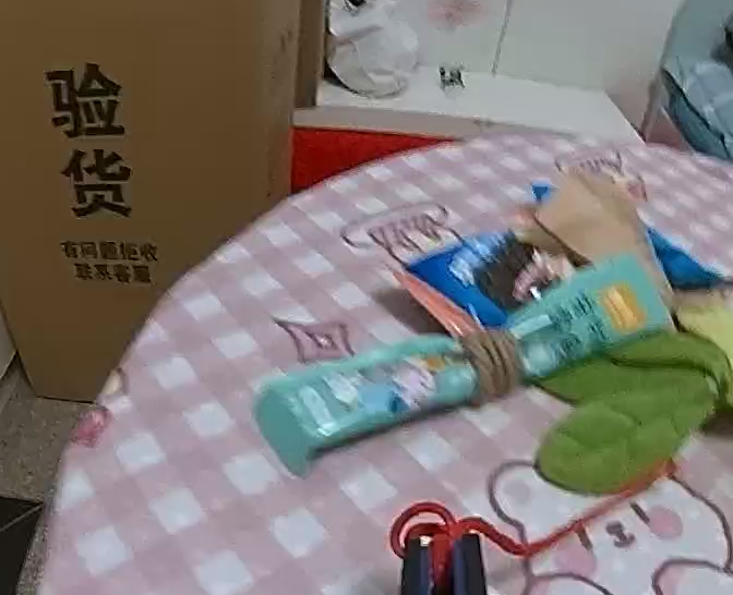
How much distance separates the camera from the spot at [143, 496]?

~0.173 m.

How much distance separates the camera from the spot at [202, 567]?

~0.157 m.

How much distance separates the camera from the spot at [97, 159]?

~0.821 m.

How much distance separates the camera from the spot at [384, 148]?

~1.202 m.

